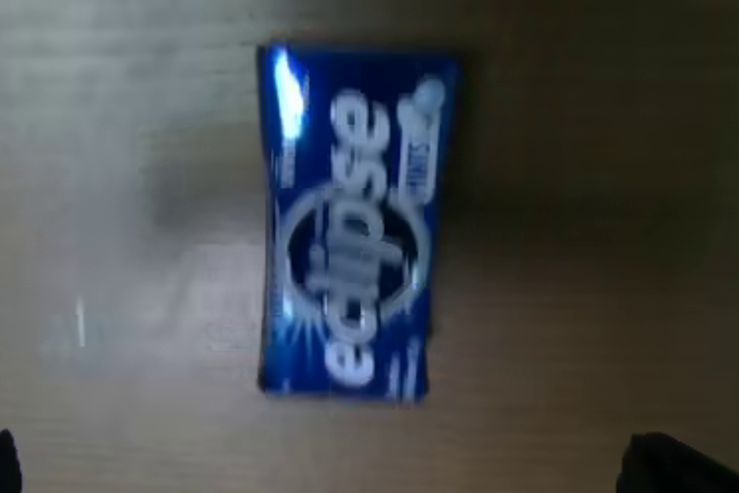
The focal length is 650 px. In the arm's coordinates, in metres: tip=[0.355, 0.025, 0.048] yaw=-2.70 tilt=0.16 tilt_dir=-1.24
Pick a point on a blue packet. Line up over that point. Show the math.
Blue packet: at (353, 226)
Spot straight below the gripper: (326, 320)
Error right in the picture ≈ 0.004 m
Error up in the picture ≈ 0.021 m
Picture right, in the arm's axes = (cos(yaw), sin(yaw)) = (cos(-2.70), sin(-2.70)) = (-0.904, -0.427)
Picture up, in the arm's axes = (-sin(yaw), cos(yaw)) = (0.427, -0.904)
Move = error right × picture right + error up × picture up = 0.004 × (-0.904, -0.427) + 0.021 × (0.427, -0.904) = (0.005, -0.021) m
Goal = tip + move = (0.355, 0.025) + (0.005, -0.021) = (0.360, 0.004) m
Distance to move = √(0.005² + (-0.021)²) = 0.022 m
Already lined up (within 0.02 m)? 0.022 ≥ 0.02, so no
